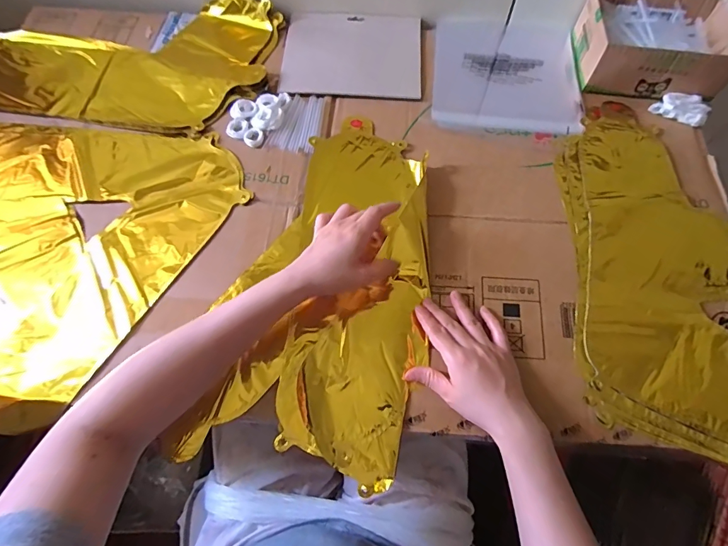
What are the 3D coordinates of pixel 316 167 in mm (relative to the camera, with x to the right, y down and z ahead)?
(-58, -132, 510)

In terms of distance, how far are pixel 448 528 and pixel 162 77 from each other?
2.363 ft

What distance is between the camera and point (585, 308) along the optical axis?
1.421 ft

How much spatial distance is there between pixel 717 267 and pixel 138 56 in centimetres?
80.6

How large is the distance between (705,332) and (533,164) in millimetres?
269

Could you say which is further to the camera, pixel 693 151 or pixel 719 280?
pixel 693 151

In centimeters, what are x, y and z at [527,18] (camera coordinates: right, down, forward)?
(25.2, -38.9, 61.3)

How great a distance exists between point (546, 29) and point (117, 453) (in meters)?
0.760

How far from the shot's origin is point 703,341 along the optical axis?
40.8cm

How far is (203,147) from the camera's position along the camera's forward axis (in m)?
0.532

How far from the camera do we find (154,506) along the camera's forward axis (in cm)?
88.3

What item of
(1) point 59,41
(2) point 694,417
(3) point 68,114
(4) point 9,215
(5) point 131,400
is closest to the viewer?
(5) point 131,400

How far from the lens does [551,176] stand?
0.498 m

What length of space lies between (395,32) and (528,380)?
0.530m

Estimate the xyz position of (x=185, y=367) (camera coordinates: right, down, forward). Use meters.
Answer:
(-0.154, 0.082, 0.355)

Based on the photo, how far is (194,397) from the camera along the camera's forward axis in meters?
0.371

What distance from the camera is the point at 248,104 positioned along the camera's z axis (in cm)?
55.0

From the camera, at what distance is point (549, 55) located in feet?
2.061

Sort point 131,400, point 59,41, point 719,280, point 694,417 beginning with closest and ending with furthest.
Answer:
point 131,400, point 694,417, point 719,280, point 59,41

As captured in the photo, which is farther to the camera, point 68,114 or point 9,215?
point 68,114

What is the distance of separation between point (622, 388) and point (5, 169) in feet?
2.532

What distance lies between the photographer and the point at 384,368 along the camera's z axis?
420mm
